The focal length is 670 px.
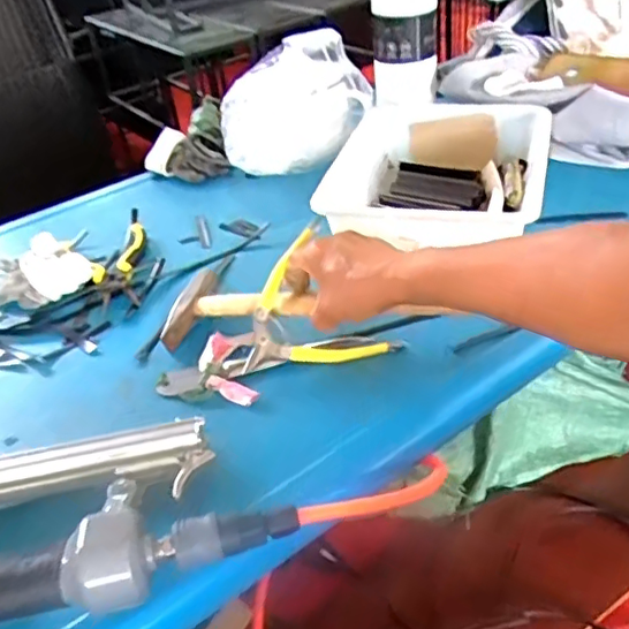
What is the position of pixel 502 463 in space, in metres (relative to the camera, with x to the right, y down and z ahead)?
(0.279, 0.221, 0.989)

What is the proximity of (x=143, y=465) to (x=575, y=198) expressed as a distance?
528 mm

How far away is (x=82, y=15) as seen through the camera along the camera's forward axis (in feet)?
6.20

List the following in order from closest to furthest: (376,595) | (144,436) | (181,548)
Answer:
(181,548), (144,436), (376,595)

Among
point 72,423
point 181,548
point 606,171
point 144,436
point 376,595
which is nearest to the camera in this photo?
point 181,548

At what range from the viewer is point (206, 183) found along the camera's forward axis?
853 mm

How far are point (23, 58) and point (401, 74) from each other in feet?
4.30

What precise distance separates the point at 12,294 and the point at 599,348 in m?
0.53

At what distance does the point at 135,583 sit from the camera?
14.42 inches

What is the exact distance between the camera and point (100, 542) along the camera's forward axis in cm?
37.2

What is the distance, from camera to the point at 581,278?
36.5 cm

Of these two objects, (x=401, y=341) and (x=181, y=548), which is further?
(x=401, y=341)

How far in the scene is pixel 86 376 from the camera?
571 millimetres

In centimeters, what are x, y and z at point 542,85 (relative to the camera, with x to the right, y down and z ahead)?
(26.3, -26.5, 77.6)

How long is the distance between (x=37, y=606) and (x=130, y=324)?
0.946ft

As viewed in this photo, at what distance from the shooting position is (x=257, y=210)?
2.550ft

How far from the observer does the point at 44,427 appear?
20.76 inches

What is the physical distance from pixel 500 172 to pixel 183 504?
0.49 metres

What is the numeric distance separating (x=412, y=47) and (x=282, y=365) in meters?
0.52

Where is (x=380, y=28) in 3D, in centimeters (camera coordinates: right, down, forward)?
(8.6, -37.0, 86.6)

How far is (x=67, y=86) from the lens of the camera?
1928mm

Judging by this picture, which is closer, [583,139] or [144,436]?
[144,436]

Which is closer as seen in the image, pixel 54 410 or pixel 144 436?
pixel 144 436
